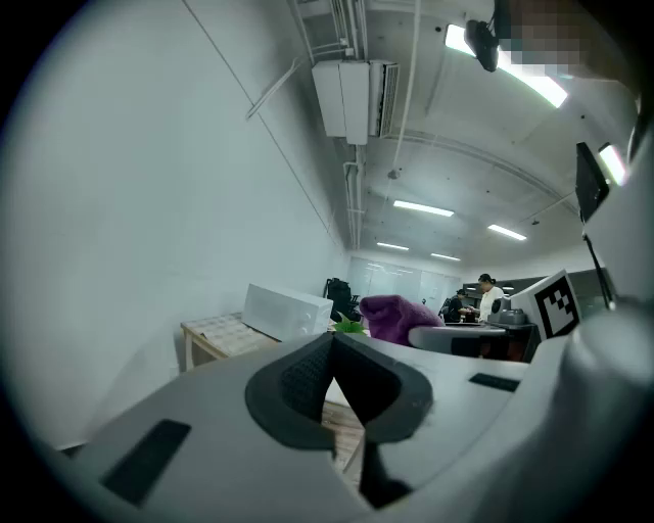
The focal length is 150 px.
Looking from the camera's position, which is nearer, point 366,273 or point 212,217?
point 212,217

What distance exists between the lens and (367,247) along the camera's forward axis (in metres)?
5.672

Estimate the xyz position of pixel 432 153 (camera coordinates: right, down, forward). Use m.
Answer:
(1.857, -1.903, 2.128)

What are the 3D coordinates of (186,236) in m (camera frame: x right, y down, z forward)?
(-0.746, -0.122, 0.632)

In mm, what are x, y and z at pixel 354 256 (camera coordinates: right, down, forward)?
(932, -102, 5678)

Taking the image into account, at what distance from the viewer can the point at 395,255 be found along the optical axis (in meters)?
5.461

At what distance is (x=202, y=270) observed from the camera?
2.522ft

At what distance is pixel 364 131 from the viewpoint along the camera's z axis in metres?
1.446

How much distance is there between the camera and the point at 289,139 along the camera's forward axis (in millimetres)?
1252

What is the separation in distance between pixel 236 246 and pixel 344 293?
2386 mm

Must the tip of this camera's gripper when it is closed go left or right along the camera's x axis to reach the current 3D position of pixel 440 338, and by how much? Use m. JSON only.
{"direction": "right", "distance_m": 0.101}

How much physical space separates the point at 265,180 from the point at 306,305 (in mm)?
1051

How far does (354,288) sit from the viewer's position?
5.565 meters

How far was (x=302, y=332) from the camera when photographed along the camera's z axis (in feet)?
2.299

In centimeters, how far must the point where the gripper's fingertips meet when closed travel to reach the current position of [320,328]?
74.3

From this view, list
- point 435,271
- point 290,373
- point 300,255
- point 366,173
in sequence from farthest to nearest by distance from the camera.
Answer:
point 435,271, point 366,173, point 300,255, point 290,373

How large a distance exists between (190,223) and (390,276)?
5.725 metres

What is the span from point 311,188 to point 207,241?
5.209 feet

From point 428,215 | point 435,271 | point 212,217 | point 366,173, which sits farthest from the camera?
point 435,271

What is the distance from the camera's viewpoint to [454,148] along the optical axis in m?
1.537

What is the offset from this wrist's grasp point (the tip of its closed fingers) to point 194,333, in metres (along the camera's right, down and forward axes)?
(-0.618, 0.283, 0.418)

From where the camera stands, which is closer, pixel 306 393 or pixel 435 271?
pixel 306 393

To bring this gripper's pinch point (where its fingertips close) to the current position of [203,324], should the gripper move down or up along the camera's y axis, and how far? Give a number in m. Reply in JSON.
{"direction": "down", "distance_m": 0.286}

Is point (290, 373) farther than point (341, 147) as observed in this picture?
No

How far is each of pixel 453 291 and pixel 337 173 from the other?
5.820 metres

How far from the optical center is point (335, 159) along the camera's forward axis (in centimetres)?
257.4

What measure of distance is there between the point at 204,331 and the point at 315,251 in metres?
2.186
